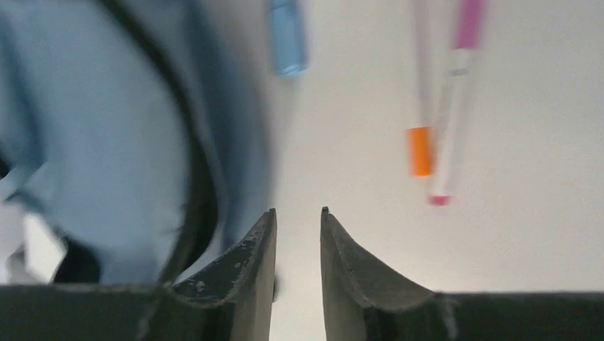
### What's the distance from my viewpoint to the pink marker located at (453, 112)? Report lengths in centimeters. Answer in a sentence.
In this image, the depth of the pink marker located at (453, 112) is roughly 21.3cm.

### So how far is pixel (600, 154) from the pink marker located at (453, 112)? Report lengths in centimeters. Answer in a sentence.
From pixel (600, 154) to the pink marker located at (453, 112) it is 7.4cm.

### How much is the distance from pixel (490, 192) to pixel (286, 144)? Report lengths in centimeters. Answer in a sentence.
The direct distance between pixel (490, 192) and pixel (286, 144) works out to 14.7cm.

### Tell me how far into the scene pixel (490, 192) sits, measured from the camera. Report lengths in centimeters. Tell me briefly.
Pixel (490, 192) has a depth from the camera of 20.7cm.

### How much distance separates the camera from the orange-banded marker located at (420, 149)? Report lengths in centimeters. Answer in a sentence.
The image puts the orange-banded marker located at (420, 149) at a depth of 22.3cm.

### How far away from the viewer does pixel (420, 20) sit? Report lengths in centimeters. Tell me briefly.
Pixel (420, 20) lies at roughly 21.9cm from the camera.

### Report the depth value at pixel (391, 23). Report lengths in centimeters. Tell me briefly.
The distance from the camera to pixel (391, 23) is 22.9cm.

